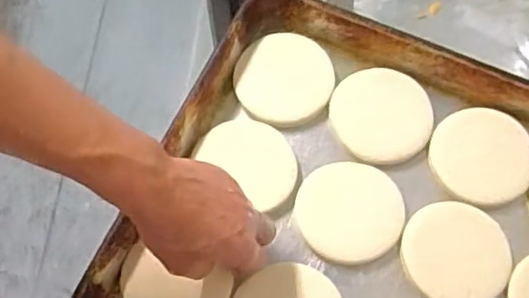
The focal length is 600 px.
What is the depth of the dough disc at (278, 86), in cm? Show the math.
Endpoints: (233, 80), (336, 80)
Physical span: about 10.7 cm
Span in the image = 336 - 233 = 103 px
Depth = focal length * physical span / span in the image = 600 * 10.7 / 103 = 62.3 cm
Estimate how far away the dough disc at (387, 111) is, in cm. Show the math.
Endpoints: (328, 117), (434, 117)
Physical span: about 10.9 cm
Span in the image = 434 - 328 = 106 px
Depth = focal length * physical span / span in the image = 600 * 10.9 / 106 = 61.7 cm
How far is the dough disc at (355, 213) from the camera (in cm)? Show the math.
Endpoints: (292, 213), (405, 213)
Physical span: about 11.0 cm
Span in the image = 405 - 292 = 113 px
Depth = focal length * physical span / span in the image = 600 * 11.0 / 113 = 58.4 cm
